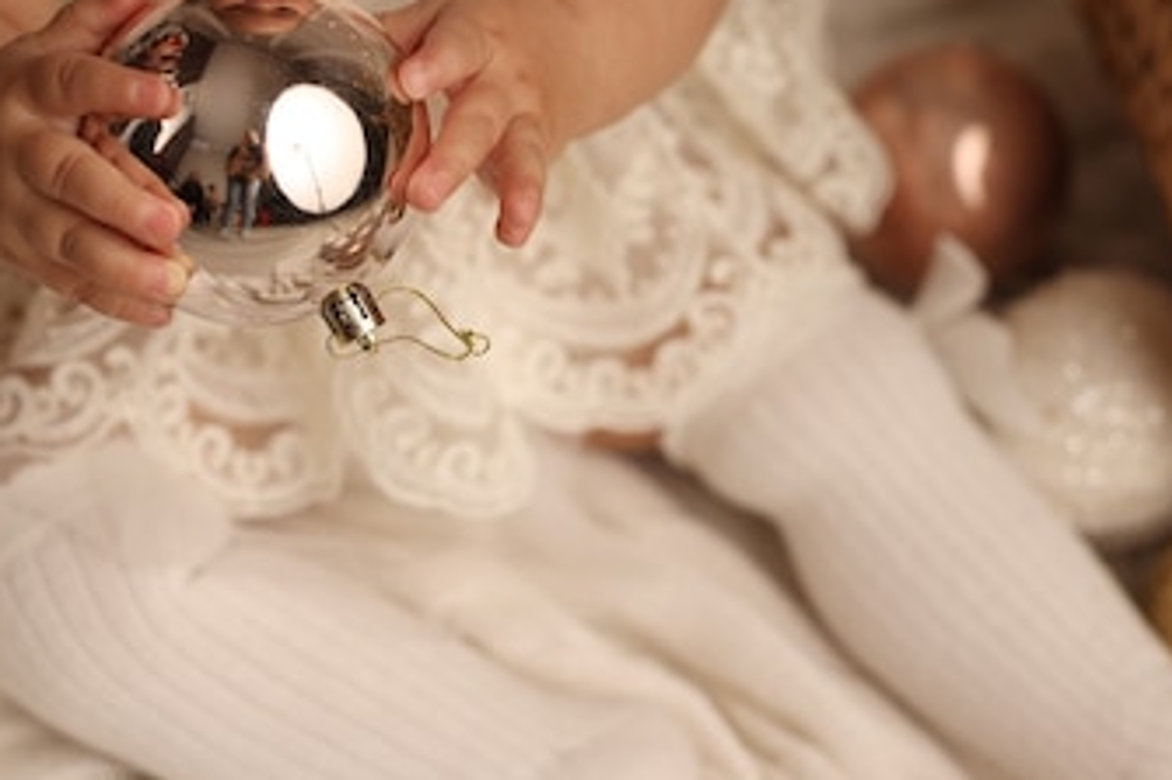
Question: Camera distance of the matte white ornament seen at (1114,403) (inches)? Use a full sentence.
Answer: The depth of the matte white ornament seen at (1114,403) is 43.1 in.

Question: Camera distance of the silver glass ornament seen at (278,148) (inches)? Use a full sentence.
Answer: The depth of the silver glass ornament seen at (278,148) is 32.8 in.

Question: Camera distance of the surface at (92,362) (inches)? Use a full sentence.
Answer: The depth of the surface at (92,362) is 39.9 in.

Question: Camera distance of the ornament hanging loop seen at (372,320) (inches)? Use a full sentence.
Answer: The depth of the ornament hanging loop seen at (372,320) is 34.5 in.

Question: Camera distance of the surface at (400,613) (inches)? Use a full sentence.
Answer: The depth of the surface at (400,613) is 40.6 in.

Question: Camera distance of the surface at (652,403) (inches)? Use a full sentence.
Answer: The depth of the surface at (652,403) is 41.2 in.

